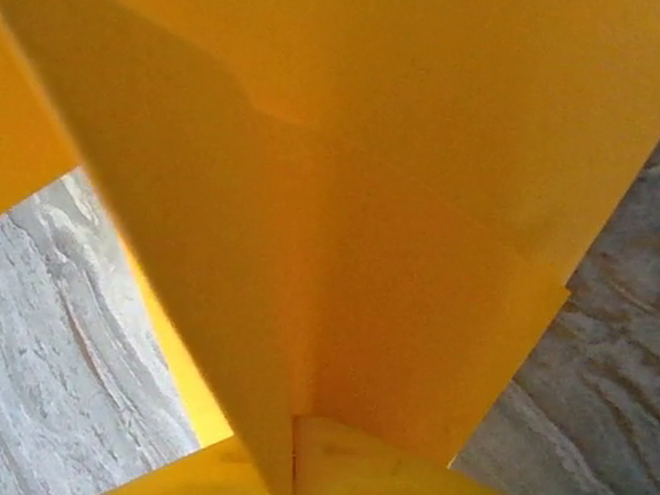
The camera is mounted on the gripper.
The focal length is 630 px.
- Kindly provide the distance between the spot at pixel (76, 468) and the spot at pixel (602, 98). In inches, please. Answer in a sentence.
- The direct distance between the spot at pixel (76, 468) and the spot at pixel (602, 98) works out to 5 inches.
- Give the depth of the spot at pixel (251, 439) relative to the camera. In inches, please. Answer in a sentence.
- The camera is separated from the spot at pixel (251, 439) by 3 inches.
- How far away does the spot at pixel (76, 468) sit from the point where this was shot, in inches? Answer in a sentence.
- In this image, the depth of the spot at pixel (76, 468) is roughly 6 inches.
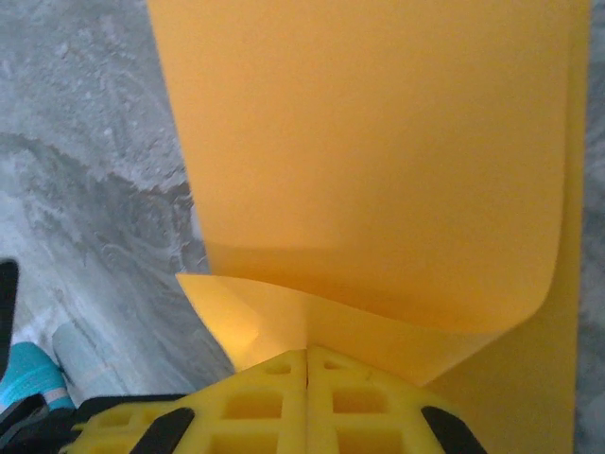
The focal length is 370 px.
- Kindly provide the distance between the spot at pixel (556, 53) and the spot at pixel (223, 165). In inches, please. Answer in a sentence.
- The direct distance between the spot at pixel (556, 53) and the spot at pixel (223, 165) works out to 3 inches.
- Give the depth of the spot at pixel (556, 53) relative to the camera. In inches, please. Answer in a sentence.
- The camera is separated from the spot at pixel (556, 53) by 2 inches.
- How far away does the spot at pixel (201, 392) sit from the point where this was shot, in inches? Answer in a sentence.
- In this image, the depth of the spot at pixel (201, 392) is roughly 3 inches.
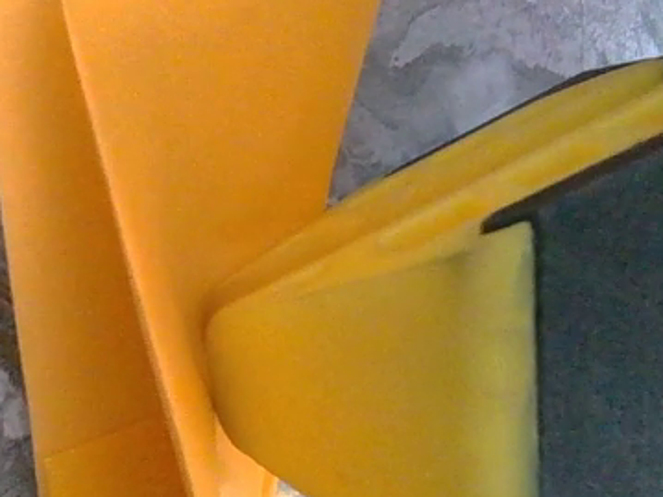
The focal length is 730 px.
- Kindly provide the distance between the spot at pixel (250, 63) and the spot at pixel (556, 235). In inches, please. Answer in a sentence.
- The direct distance between the spot at pixel (250, 63) and the spot at pixel (556, 235) works out to 2 inches.
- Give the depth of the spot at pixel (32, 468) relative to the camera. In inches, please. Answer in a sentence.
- The camera is separated from the spot at pixel (32, 468) by 3 inches.
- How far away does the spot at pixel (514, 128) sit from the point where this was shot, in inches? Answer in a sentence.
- In this image, the depth of the spot at pixel (514, 128) is roughly 4 inches.
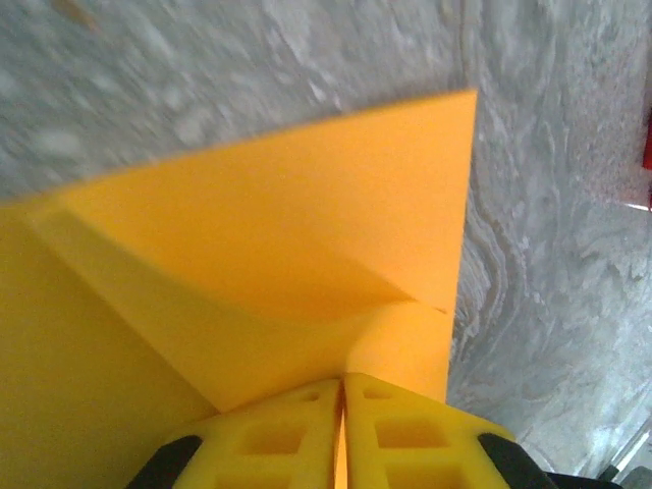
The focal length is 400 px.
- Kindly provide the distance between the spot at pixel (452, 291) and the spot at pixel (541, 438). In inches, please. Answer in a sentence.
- The direct distance between the spot at pixel (452, 291) and the spot at pixel (541, 438) works out to 7 inches.
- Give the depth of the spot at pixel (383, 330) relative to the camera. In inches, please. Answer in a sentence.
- The camera is separated from the spot at pixel (383, 330) by 4 inches.
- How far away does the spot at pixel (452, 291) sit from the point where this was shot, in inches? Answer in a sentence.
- In this image, the depth of the spot at pixel (452, 291) is roughly 4 inches.
